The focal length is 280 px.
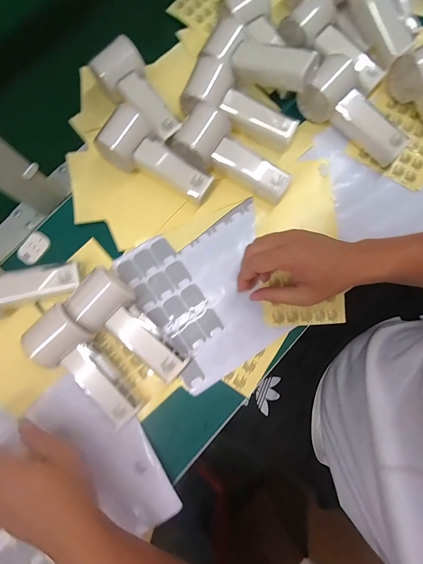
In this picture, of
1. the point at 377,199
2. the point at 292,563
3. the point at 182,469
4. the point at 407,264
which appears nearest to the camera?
the point at 407,264

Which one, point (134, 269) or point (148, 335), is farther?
point (134, 269)

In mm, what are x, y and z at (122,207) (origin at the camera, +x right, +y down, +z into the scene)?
(-118, -100, 380)

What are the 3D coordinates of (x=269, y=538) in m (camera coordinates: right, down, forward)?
(0.127, 0.563, 0.625)

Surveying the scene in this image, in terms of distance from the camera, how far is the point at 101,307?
317mm

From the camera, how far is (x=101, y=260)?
0.372 m

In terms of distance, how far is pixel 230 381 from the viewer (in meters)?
0.347

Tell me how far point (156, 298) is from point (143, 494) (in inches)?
8.99

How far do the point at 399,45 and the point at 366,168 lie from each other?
0.495 feet

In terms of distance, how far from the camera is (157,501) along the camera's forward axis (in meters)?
0.322

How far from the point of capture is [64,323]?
30.4cm

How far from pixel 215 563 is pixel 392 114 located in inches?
32.24

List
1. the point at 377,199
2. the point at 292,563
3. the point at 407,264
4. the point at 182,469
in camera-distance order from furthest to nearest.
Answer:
1. the point at 292,563
2. the point at 377,199
3. the point at 182,469
4. the point at 407,264

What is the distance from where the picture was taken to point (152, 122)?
368 millimetres

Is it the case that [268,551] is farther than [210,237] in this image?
Yes

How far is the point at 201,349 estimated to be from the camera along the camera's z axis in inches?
13.81

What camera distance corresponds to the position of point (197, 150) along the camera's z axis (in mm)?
340

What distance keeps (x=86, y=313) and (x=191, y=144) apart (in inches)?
9.02

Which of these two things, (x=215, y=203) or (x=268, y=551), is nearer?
(x=215, y=203)

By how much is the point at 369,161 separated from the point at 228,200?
198mm

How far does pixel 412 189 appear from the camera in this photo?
1.255 ft

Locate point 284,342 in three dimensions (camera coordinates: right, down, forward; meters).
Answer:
(0.091, 0.075, 0.353)

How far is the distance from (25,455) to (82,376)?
86 mm
